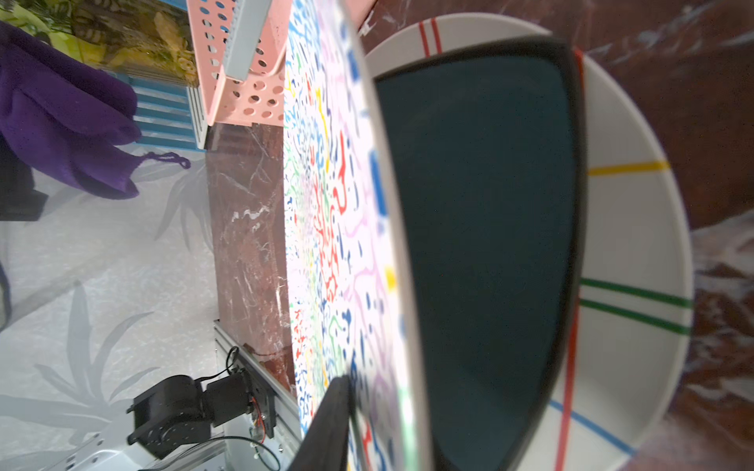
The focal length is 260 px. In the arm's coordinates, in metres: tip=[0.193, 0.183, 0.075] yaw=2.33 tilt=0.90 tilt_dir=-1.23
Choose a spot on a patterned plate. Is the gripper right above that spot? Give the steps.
Patterned plate: pixel (629, 334)
Spot straight below the gripper: (473, 332)
Offset right in the picture ~ 0.057 m
Offset up in the picture ~ 0.021 m
Picture right, in the arm's axes = (cos(yaw), sin(yaw)) = (cos(2.33), sin(2.33)) = (-0.688, 0.725)
Picture up, in the arm's axes = (-sin(yaw), cos(yaw)) = (-0.725, -0.688)
Move = offset right * picture right + offset up * picture up = 0.057 * (-0.688, 0.725) + 0.021 * (-0.725, -0.688) = (-0.054, 0.027) m
Goal = tip + move = (0.193, 0.183) + (-0.054, 0.027) = (0.139, 0.210) m
Length of the move = sqrt((-0.054)**2 + 0.027**2) = 0.060 m
Lined up (within 0.02 m)? 0.060 >= 0.02, so no
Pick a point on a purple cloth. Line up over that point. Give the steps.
Purple cloth: pixel (66, 106)
Spot straight below the gripper: (473, 332)
Offset right in the picture ~ -0.306 m
Offset up in the picture ~ 0.138 m
Picture right, in the arm's axes = (cos(yaw), sin(yaw)) = (cos(2.33), sin(2.33)) = (-0.688, 0.725)
Picture up, in the arm's axes = (-sin(yaw), cos(yaw)) = (-0.725, -0.688)
Move = offset right * picture right + offset up * picture up = -0.306 * (-0.688, 0.725) + 0.138 * (-0.725, -0.688) = (0.110, -0.317) m
Goal = tip + move = (0.193, 0.183) + (0.110, -0.317) = (0.303, -0.134) m
Length of the move = sqrt(0.110**2 + (-0.317)**2) = 0.336 m
Already lined up (within 0.02 m)? 0.336 >= 0.02, so no
